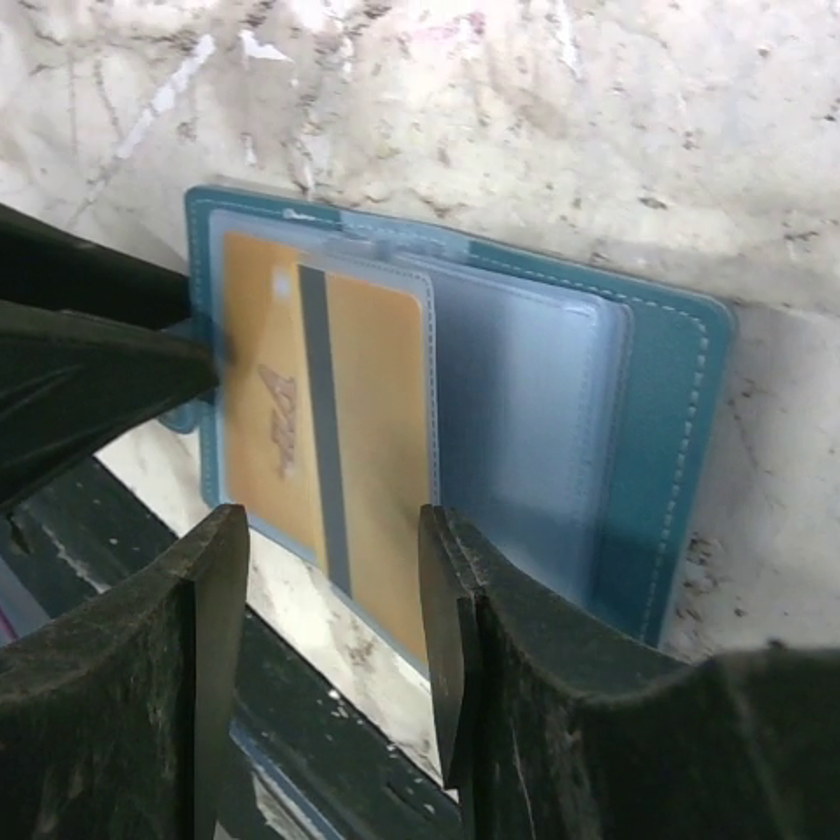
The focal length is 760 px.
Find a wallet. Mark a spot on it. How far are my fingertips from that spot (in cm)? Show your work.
Where the fingertips would meet: pixel (334, 519), depth ≈ 14.9 cm
Wallet: pixel (469, 375), depth ≈ 15.6 cm
Ahead = object depth - fingertip depth = 15.6 - 14.9 = 0.7 cm
Right of the fingertips ≈ 2.7 cm
Down from the fingertips ≈ -2.9 cm
Total distance = √(ahead² + right² + down²) = √(0.7² + 2.7² + (-2.9)²) = 4.0 cm
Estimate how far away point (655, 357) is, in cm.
13.1
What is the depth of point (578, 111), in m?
0.142
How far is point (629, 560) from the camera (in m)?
0.142
